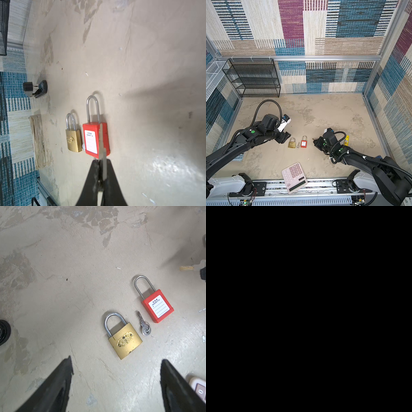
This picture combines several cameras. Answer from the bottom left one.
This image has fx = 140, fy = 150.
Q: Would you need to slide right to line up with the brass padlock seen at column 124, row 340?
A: Yes.
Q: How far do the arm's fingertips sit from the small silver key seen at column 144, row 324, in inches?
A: ~6.7 in.
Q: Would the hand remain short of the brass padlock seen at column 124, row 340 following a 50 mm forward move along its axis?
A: Yes.
